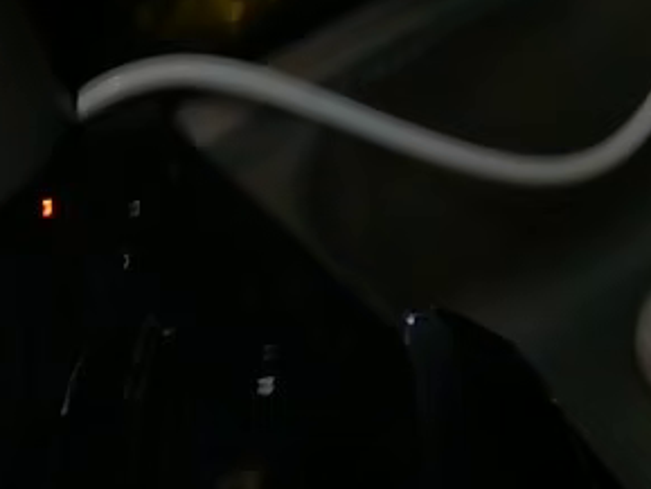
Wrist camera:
Which lies at a shorter distance from the camera: the surface at [649, 420] or the surface at [399, 154]?
the surface at [399, 154]
What is the distance between the camera and the surface at [39, 147]?
33 centimetres
Say the depth of the surface at [379, 262].
42 centimetres
Can you measure the surface at [399, 154] to the surface at [377, 19]?
6 centimetres
Compare the surface at [377, 19] with the surface at [30, 330]: which one is closer to the camera?
the surface at [30, 330]
